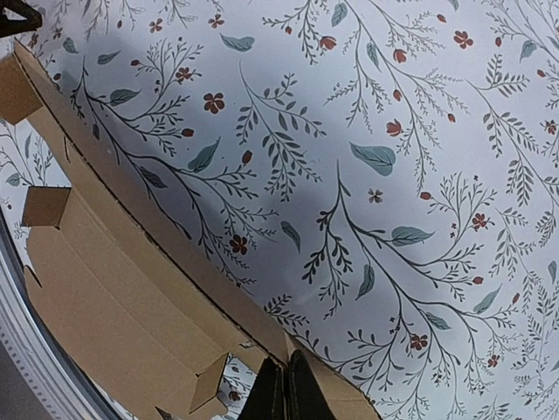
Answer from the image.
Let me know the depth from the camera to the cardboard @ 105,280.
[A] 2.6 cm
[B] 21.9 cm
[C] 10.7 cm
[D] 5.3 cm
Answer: B
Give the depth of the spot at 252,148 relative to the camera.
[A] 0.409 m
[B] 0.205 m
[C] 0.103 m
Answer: B
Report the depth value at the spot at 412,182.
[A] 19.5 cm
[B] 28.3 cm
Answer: A
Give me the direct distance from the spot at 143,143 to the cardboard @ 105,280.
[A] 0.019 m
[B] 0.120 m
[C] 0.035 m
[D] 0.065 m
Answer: B
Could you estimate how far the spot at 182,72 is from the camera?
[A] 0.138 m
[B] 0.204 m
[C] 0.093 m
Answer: B
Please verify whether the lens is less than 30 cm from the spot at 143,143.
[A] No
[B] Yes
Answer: B
